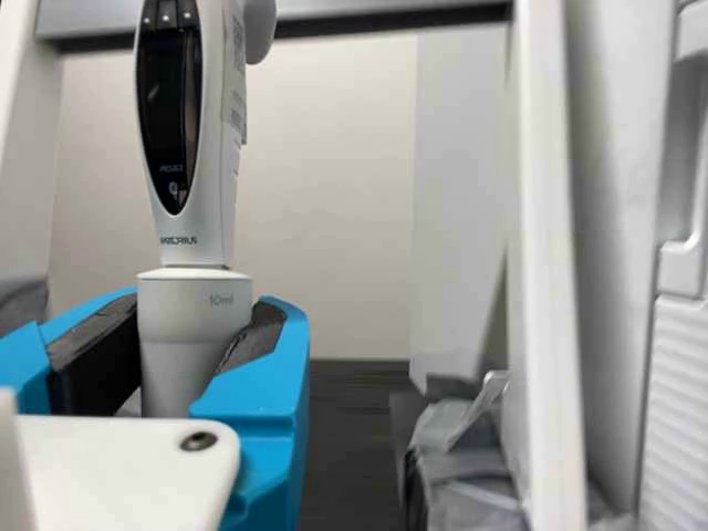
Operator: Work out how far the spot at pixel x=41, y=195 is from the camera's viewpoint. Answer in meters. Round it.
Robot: From the lens, the spot at pixel x=41, y=195 is about 0.27 m away.
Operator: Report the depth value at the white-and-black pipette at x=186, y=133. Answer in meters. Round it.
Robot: The white-and-black pipette at x=186, y=133 is at a depth of 0.11 m.
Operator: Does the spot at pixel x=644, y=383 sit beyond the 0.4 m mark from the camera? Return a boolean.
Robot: False
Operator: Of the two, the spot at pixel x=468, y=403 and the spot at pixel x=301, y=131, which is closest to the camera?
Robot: In the comparison between the spot at pixel x=468, y=403 and the spot at pixel x=301, y=131, the closer to the camera is the spot at pixel x=468, y=403.
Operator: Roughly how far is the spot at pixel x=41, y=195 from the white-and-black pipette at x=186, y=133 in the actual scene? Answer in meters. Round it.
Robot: Measured point to point, the spot at pixel x=41, y=195 and the white-and-black pipette at x=186, y=133 are 0.21 m apart.
